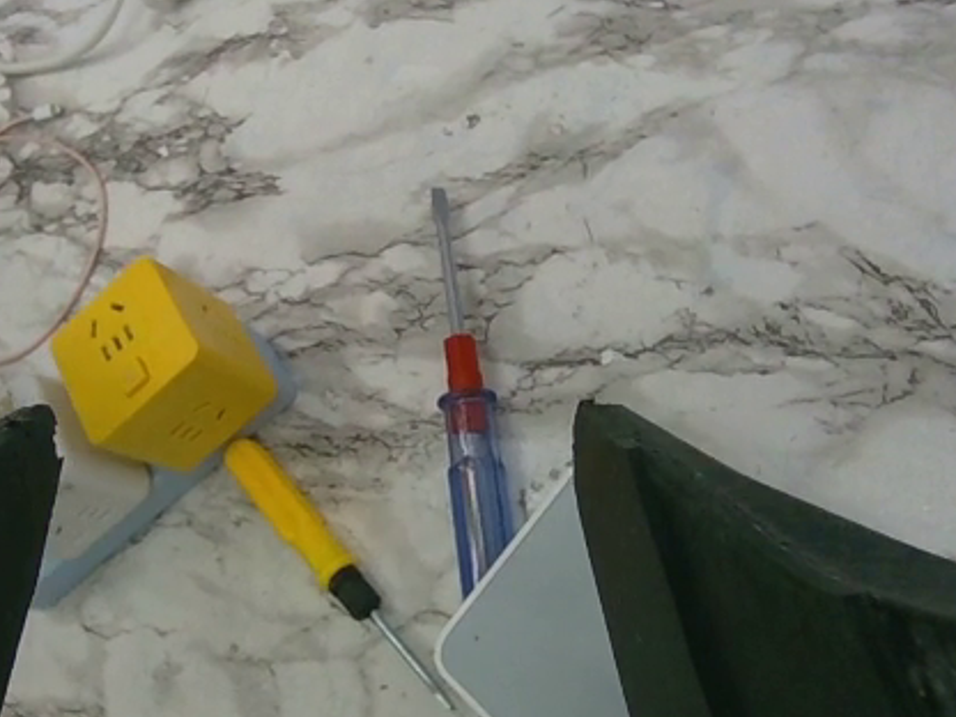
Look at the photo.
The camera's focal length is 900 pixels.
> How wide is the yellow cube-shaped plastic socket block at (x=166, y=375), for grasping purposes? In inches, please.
about 3 inches
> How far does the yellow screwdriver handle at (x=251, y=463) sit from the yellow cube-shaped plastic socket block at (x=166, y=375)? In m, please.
about 0.07 metres
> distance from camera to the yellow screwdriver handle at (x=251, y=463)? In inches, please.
about 15 inches
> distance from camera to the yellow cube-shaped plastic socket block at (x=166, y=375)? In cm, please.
about 34 centimetres
